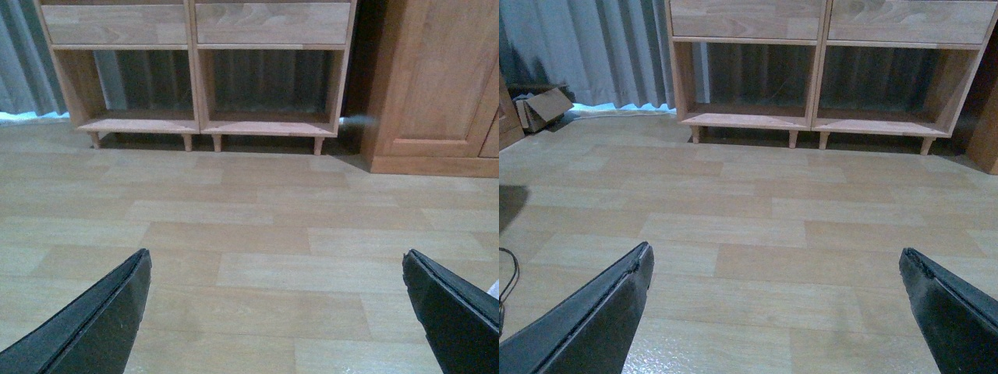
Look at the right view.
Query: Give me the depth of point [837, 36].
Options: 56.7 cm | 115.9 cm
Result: 115.9 cm
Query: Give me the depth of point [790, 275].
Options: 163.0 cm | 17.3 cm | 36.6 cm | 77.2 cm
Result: 77.2 cm
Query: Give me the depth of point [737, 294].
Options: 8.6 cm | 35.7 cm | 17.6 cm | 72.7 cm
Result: 72.7 cm
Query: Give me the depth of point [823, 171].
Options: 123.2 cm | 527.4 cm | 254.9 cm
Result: 123.2 cm
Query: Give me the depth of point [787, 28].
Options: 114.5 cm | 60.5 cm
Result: 114.5 cm
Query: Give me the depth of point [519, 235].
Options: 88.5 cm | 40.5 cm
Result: 88.5 cm
